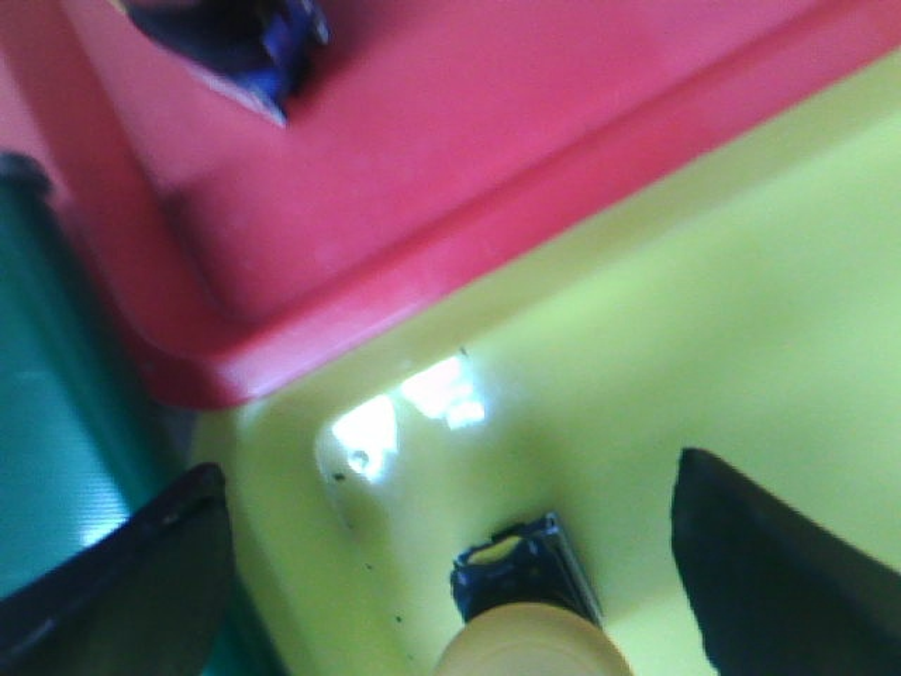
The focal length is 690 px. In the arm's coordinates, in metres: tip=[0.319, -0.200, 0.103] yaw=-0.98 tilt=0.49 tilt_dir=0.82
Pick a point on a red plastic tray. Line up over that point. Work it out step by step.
Red plastic tray: pixel (461, 127)
Going straight down, the gripper lands at: (497, 464)
Error right in the picture: about -0.007 m
Error up in the picture: about 0.100 m
Picture right, in the arm's axes = (cos(yaw), sin(yaw)) = (cos(-0.98), sin(-0.98)) = (0.557, -0.830)
Picture up, in the arm's axes = (-sin(yaw), cos(yaw)) = (0.830, 0.557)
Move = error right * picture right + error up * picture up = -0.007 * (0.557, -0.830) + 0.100 * (0.830, 0.557) = (0.079, 0.062) m
Target = tip + move = (0.319, -0.200) + (0.079, 0.062) = (0.398, -0.138) m
Length of the move = sqrt(0.079^2 + 0.062^2) = 0.100 m
Already lined up (within 0.02 m)? 0.100 >= 0.02, so no
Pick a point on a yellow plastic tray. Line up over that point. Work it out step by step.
Yellow plastic tray: pixel (721, 313)
Going straight down, the gripper lands at: (497, 464)
Error right in the picture: about 0.064 m
Error up in the picture: about 0.042 m
Picture right, in the arm's axes = (cos(yaw), sin(yaw)) = (cos(-0.98), sin(-0.98)) = (0.557, -0.830)
Picture up, in the arm's axes = (-sin(yaw), cos(yaw)) = (0.830, 0.557)
Move = error right * picture right + error up * picture up = 0.064 * (0.557, -0.830) + 0.042 * (0.830, 0.557) = (0.071, -0.030) m
Target = tip + move = (0.319, -0.200) + (0.071, -0.030) = (0.390, -0.230) m
Length of the move = sqrt(0.071^2 + (-0.030)^2) = 0.077 m
Already lined up (within 0.02 m)? 0.077 >= 0.02, so no
